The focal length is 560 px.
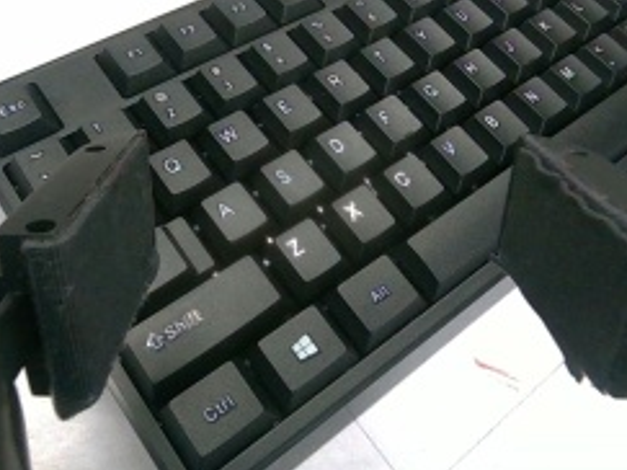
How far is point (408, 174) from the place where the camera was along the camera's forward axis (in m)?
0.16

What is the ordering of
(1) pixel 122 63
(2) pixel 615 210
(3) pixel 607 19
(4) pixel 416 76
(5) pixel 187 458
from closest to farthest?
(2) pixel 615 210
(5) pixel 187 458
(1) pixel 122 63
(4) pixel 416 76
(3) pixel 607 19

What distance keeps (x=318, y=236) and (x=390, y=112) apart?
48 mm

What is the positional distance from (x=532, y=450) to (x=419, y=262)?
0.06 m

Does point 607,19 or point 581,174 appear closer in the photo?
point 581,174

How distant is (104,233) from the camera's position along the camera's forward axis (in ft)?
0.27

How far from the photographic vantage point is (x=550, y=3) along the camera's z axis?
0.682 ft

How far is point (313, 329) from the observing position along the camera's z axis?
0.13 m

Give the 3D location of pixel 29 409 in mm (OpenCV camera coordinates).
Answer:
(-68, 42, 132)

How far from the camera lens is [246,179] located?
154mm

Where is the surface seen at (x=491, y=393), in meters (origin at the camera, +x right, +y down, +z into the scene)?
(0.047, 0.042, 0.152)

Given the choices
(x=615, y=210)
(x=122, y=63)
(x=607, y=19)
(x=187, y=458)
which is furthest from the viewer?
(x=607, y=19)

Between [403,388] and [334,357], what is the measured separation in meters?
0.03

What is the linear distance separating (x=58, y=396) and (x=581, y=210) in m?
0.08

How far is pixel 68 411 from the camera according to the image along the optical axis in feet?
0.26

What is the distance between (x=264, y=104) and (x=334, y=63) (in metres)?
0.03

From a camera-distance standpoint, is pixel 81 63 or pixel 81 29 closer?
pixel 81 63

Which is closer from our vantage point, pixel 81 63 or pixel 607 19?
pixel 81 63

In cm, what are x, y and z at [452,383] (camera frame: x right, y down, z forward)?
(3.7, 4.0, 15.2)

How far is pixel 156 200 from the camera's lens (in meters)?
0.15

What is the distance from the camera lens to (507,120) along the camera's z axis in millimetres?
173

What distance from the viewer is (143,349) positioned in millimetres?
125
